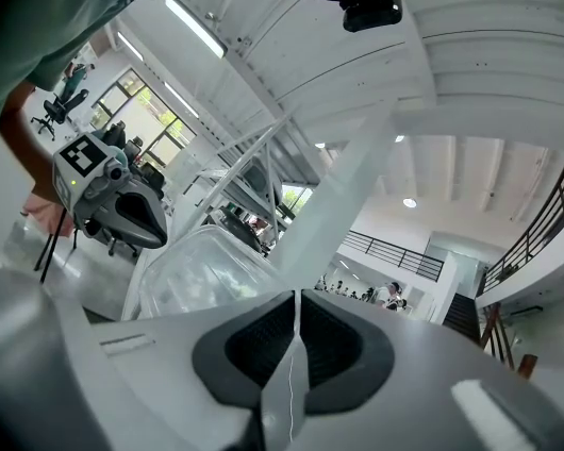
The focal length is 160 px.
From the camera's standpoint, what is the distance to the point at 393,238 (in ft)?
20.860

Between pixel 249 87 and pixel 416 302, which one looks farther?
pixel 416 302

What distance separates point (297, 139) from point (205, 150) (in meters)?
6.590

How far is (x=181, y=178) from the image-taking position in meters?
5.866

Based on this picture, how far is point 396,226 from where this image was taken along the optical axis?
21.277ft

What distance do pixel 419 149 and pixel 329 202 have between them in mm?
5230

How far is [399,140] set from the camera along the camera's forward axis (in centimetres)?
390.9

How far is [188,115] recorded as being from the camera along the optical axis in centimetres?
547.3

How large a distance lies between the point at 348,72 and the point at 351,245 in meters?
7.530

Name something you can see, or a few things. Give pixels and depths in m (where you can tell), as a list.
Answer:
- round ceiling lamp (410, 203): 5.612 m
- strip light (196, 26)

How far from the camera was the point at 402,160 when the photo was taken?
4.460 metres

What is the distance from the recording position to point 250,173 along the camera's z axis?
3.677ft

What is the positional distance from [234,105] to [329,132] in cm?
280.8

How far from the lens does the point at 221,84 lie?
281.8 centimetres

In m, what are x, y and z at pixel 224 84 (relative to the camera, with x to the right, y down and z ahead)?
(-1.396, -3.100, 2.804)

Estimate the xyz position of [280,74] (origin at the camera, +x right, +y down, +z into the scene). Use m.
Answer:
(-0.092, -2.283, 1.887)

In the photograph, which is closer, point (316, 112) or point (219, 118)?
point (316, 112)

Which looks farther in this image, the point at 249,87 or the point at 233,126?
the point at 233,126
